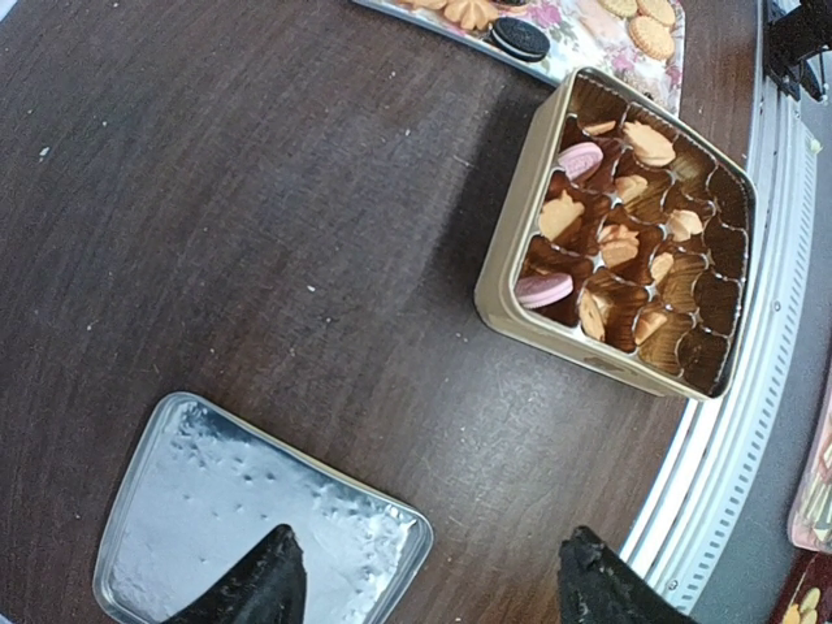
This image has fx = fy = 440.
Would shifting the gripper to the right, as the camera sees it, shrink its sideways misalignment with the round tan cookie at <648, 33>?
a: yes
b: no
a
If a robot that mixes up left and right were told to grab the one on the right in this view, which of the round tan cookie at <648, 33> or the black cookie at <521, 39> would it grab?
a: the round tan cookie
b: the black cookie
b
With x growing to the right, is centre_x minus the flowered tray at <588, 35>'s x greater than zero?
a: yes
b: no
b
